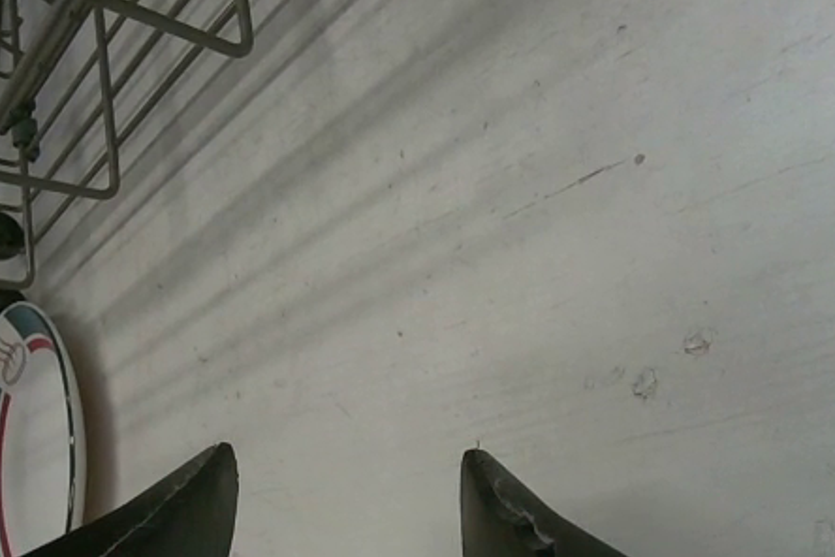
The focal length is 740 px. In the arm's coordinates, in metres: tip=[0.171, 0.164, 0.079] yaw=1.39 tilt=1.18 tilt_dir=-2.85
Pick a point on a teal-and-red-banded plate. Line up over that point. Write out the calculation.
Teal-and-red-banded plate: pixel (25, 446)
Spot straight below the gripper: (547, 465)
Gap right in the image: about -0.393 m
Gap up in the image: about 0.002 m
Image right, in the arm's axes = (cos(yaw), sin(yaw)) = (cos(1.39), sin(1.39)) = (0.180, 0.984)
Image up, in the arm's axes = (-sin(yaw), cos(yaw)) = (-0.984, 0.180)
Move = gap right * image right + gap up * image up = -0.393 * (0.180, 0.984) + 0.002 * (-0.984, 0.180) = (-0.073, -0.386) m
Goal = tip + move = (0.171, 0.164) + (-0.073, -0.386) = (0.098, -0.222) m
Distance to move = sqrt((-0.073)^2 + (-0.386)^2) = 0.393 m
Lined up already (within 0.02 m)? 0.393 >= 0.02, so no
